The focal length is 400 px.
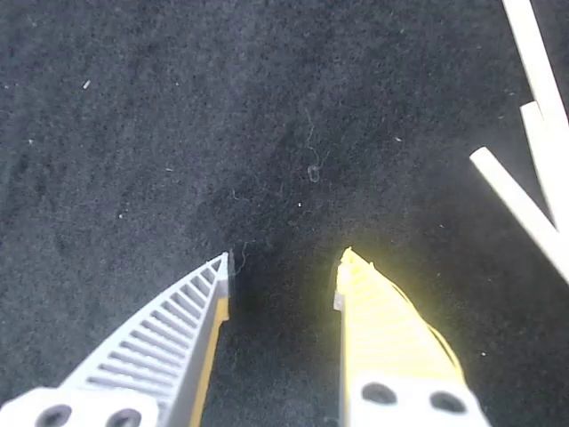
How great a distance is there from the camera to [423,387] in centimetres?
7.6

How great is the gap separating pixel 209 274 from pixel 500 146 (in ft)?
0.34

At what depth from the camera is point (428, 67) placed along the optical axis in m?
0.14

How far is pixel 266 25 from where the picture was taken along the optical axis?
0.15 meters

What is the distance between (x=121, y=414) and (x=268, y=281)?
0.07 metres

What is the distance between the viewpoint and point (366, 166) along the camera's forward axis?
0.14m

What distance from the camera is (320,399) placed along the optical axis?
134 mm

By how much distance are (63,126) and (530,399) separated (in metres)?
0.19

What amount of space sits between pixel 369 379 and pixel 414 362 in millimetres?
12

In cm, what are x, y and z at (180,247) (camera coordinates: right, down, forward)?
(-3.6, 1.2, 14.1)

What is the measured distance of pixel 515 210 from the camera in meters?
0.13

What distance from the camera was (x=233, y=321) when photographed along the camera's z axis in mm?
139

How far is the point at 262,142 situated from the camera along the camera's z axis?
0.463 feet

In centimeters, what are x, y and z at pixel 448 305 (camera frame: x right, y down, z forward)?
(5.3, 3.0, 13.2)

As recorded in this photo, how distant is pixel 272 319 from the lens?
13.7cm

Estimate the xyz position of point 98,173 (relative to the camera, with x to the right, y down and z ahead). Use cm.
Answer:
(-6.8, -1.4, 14.7)

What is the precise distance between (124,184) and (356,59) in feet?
0.31

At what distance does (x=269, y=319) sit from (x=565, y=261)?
0.09 metres
